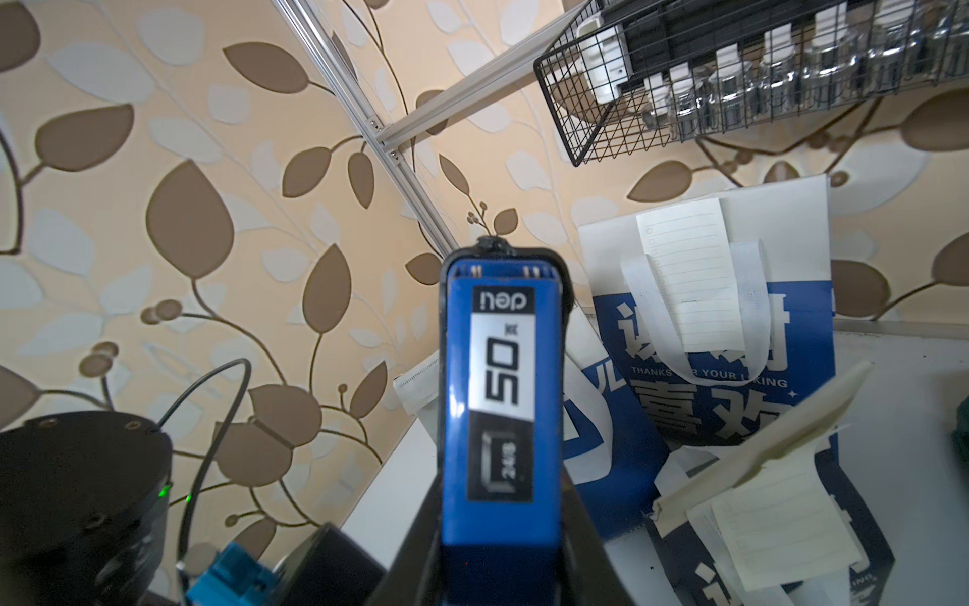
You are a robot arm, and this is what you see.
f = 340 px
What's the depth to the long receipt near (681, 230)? The long receipt near (681, 230) sits about 312 millimetres away.
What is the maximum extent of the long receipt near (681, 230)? Estimated 138 millimetres.
